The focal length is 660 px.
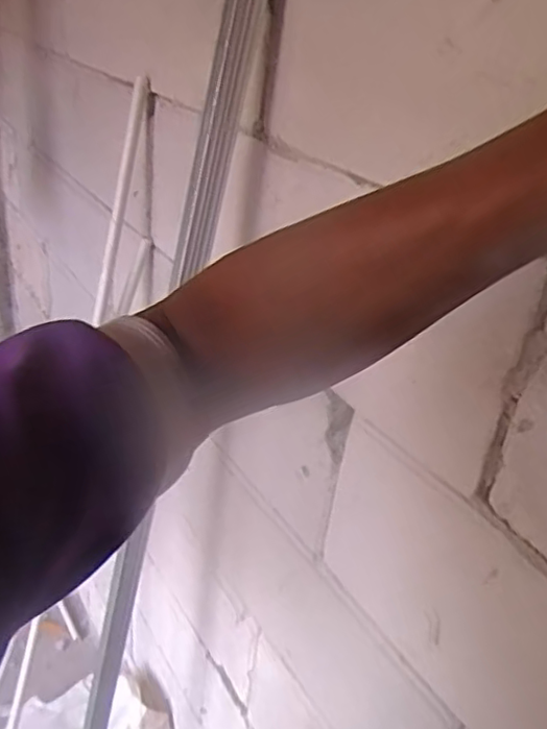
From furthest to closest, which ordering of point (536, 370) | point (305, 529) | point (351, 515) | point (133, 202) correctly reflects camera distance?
1. point (133, 202)
2. point (305, 529)
3. point (351, 515)
4. point (536, 370)

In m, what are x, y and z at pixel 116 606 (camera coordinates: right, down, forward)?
(-0.211, 0.324, 0.870)

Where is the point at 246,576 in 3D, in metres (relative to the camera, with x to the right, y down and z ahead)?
(-0.036, 0.273, 0.852)

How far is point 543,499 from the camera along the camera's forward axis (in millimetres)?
463

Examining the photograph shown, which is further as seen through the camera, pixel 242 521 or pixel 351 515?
pixel 242 521

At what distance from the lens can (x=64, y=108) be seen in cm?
107.9

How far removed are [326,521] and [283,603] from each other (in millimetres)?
163

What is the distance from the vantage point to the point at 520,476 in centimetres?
47.5

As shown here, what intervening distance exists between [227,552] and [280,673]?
0.536 feet

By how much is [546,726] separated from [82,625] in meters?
1.39

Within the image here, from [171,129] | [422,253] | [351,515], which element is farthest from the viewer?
[171,129]

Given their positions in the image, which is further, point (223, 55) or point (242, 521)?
point (242, 521)

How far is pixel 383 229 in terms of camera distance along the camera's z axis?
11.23 inches

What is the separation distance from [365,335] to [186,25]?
2.731 ft

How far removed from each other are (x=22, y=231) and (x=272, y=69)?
101.3 cm

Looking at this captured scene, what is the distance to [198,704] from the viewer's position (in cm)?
109.9

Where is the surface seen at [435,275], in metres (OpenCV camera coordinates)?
(0.066, -0.037, 0.277)

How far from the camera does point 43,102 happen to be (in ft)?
3.72

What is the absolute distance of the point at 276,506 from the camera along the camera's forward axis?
75.2 cm

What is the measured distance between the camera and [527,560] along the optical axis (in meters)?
0.49

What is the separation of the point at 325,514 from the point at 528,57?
45.3cm

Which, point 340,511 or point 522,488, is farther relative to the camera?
point 340,511

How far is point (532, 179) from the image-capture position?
0.808 feet
